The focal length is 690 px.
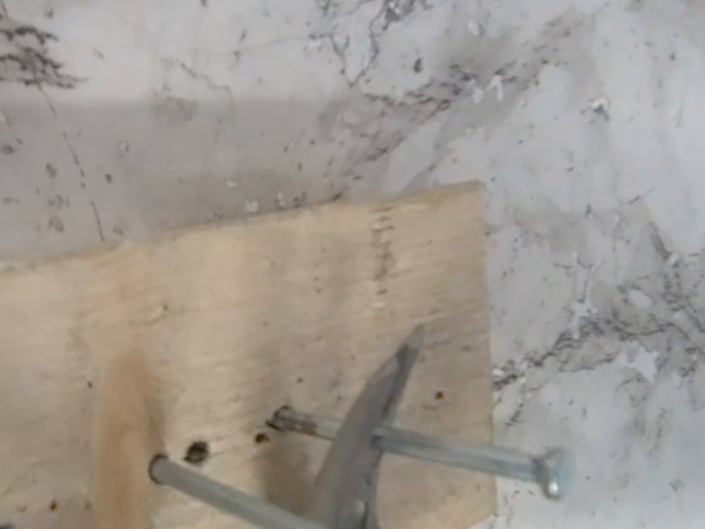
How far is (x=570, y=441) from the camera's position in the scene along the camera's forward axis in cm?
30.4

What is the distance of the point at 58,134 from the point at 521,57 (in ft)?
0.56

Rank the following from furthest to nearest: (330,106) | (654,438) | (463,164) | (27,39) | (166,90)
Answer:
(654,438), (463,164), (330,106), (166,90), (27,39)

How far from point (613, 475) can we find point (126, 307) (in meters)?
0.27

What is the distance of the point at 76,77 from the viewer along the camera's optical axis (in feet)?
0.48

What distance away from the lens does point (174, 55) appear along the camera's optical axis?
0.17 m

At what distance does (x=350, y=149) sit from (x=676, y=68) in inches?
7.29

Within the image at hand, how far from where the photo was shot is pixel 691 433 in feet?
1.24

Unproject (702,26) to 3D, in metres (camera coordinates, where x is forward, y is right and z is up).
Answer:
(0.359, 0.130, 0.087)

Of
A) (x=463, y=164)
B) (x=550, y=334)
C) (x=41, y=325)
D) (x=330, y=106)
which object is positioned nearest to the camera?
(x=41, y=325)

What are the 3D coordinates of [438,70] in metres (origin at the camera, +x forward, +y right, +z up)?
(0.238, 0.021, 0.053)

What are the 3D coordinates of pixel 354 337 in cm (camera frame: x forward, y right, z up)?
(15.6, -0.1, -1.5)

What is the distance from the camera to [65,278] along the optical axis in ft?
0.34

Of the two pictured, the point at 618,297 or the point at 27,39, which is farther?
the point at 618,297

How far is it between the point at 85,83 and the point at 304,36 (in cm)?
6.7

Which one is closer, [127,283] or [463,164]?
[127,283]

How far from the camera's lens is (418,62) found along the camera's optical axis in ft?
0.76

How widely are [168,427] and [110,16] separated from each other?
90 millimetres

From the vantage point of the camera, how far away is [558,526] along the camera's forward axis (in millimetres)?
301

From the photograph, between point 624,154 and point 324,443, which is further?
point 624,154

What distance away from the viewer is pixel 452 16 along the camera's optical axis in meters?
0.24

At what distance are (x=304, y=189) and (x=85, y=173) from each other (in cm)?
6.6

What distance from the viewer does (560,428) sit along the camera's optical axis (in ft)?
0.98
